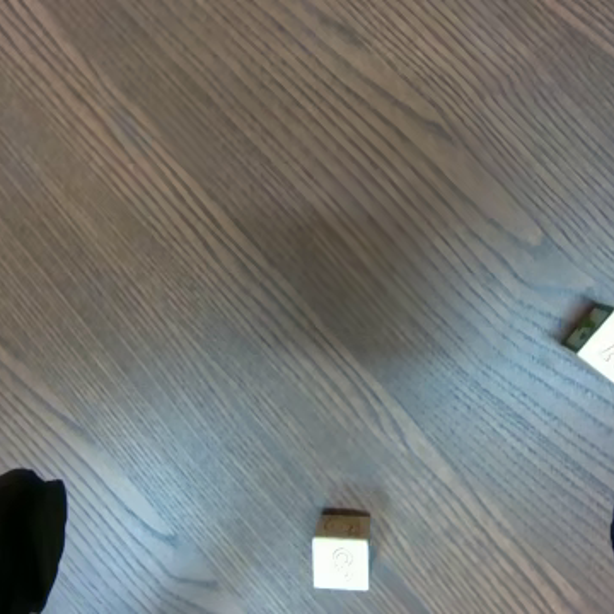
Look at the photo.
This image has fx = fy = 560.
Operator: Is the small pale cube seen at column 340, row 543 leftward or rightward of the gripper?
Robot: right
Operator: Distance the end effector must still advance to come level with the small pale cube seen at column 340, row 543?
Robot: 14.5 centimetres
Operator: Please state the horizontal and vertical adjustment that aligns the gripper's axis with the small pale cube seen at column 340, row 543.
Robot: 1.3 centimetres to the right, then 17.6 centimetres down
